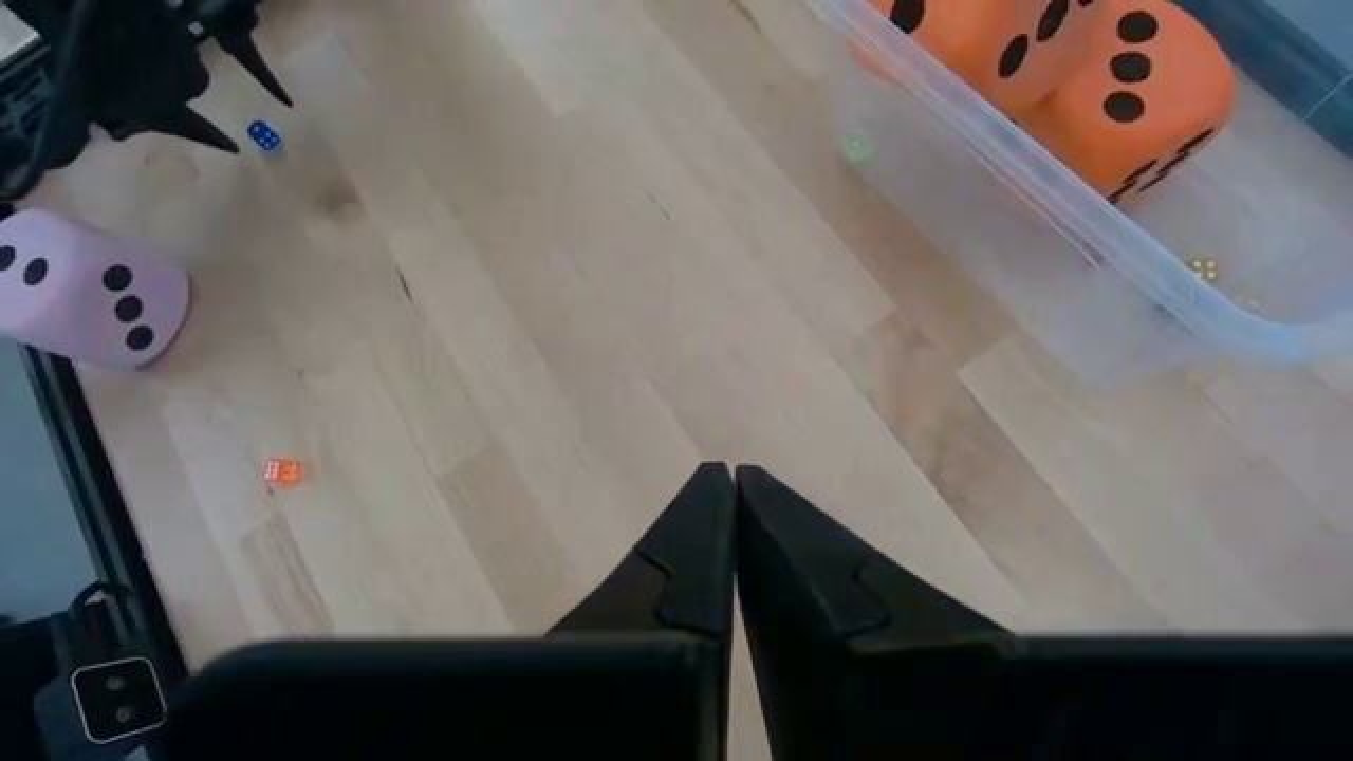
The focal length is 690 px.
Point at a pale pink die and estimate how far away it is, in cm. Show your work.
Location: (91, 292)
Endpoints: (65, 354), (105, 233)
Span in pixels = √((105 − 65)² + (354 − 233)²) = 127 px
Real span ≈ 7.7 cm
Distance from the camera = focal length × real span / span in pixels = 690 × 7.7 / 127 = 41.8 cm
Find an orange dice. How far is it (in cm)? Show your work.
Location: (1129, 117)
Endpoints: (1090, 57), (1198, 149)
Span in pixels = √((1198 − 1090)² + (149 − 57)²) = 142 px
Real span ≈ 6.9 cm
Distance from the camera = focal length × real span / span in pixels = 690 × 6.9 / 142 = 33.5 cm
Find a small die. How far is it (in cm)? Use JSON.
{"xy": [265, 136], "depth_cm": 48.9}
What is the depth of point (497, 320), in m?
0.429
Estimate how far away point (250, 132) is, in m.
0.492
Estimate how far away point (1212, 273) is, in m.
0.367
